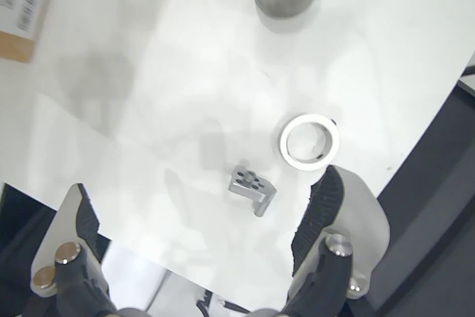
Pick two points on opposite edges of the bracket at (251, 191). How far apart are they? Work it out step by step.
Real size ≈ 4.1 cm
Edge pixels: (230, 179), (270, 203)
Size in pixels = √((270 - 230)² + (203 - 179)²) = 47 px
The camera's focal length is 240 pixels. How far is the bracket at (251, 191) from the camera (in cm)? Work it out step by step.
Distance from the camera = focal length × real size / size in pixels = 240 × 4.1 / 47 = 20.9 cm
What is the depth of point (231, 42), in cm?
20.0
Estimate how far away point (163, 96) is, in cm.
22.2
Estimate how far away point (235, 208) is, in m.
0.237
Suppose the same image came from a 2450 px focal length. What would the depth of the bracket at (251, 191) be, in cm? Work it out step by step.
Distance from the camera = focal length × real size / size in pixels = 2450 × 4.1 / 47 = 213.7 cm
